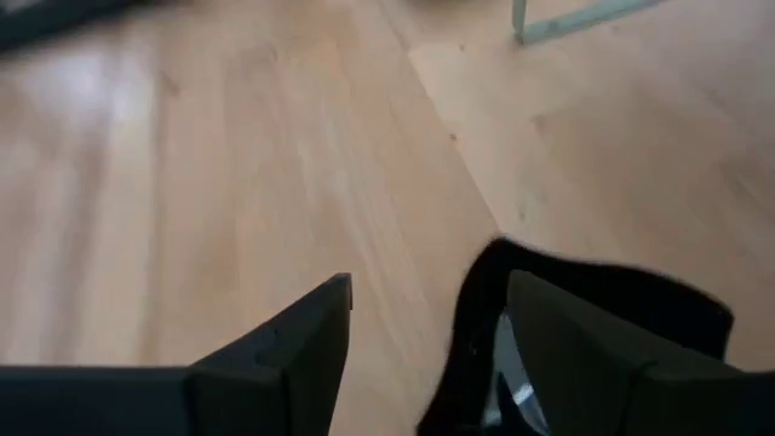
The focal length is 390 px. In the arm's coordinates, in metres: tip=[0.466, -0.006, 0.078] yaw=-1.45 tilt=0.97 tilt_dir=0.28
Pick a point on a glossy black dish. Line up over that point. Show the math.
Glossy black dish: at (606, 297)
Going straight down, the gripper lands at: (450, 357)
Offset right in the image ≈ 0.070 m
Offset up in the image ≈ 0.022 m
Image right, in the arm's axes = (cos(yaw), sin(yaw)) = (cos(-1.45), sin(-1.45)) = (0.121, -0.993)
Image up, in the arm's axes = (-sin(yaw), cos(yaw)) = (0.993, 0.121)
Move = offset right * image right + offset up * image up = 0.070 * (0.121, -0.993) + 0.022 * (0.993, 0.121) = (0.030, -0.067) m
New position = tip + move = (0.466, -0.006) + (0.030, -0.067) = (0.496, -0.073) m
Length of the move = sqrt(0.030^2 + (-0.067)^2) = 0.073 m
Already lined up (within 0.02 m)? 0.073 >= 0.02, so no
